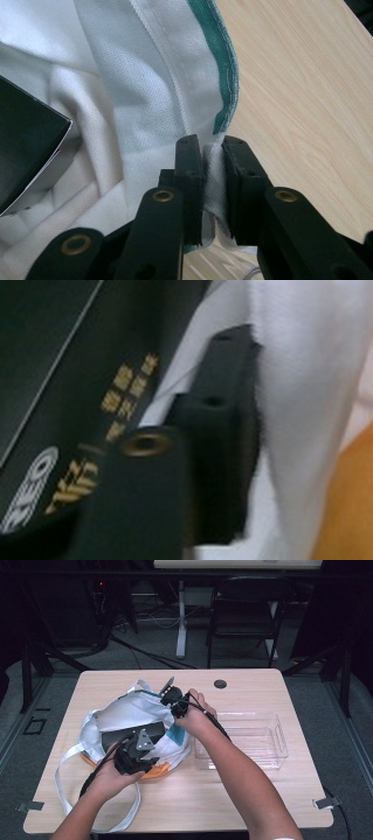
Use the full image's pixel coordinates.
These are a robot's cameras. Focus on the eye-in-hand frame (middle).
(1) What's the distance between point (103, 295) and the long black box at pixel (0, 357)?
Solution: 30 mm
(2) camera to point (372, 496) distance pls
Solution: 138 mm
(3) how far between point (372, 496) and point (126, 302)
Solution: 90 mm
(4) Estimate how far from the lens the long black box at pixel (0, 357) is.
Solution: 141 mm
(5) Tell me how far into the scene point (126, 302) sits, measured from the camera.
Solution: 149 mm
